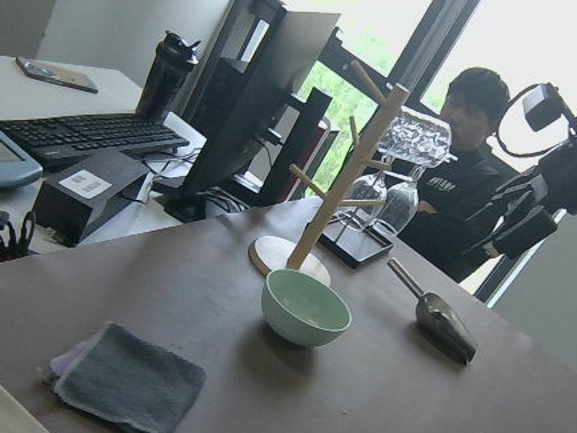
Could you tell me whether the grey cloth at (119,377) would fit into a gap 6 cm wide? Return a boolean.
False

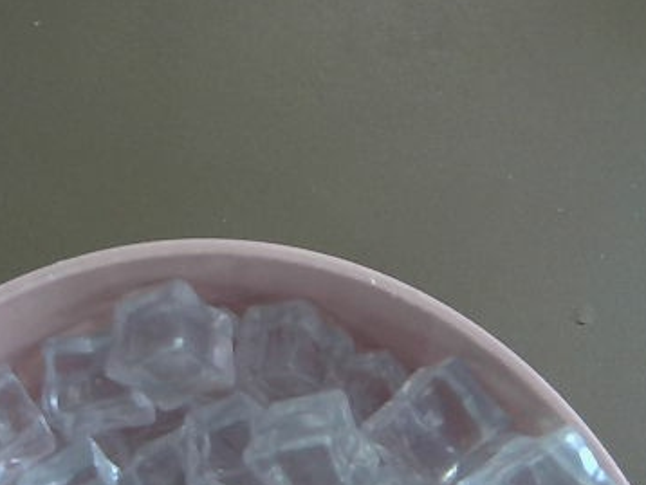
Could you tell me whether the ice cube at (170,339) would fit into a gap 1.2 cm wide? Return a boolean.
False

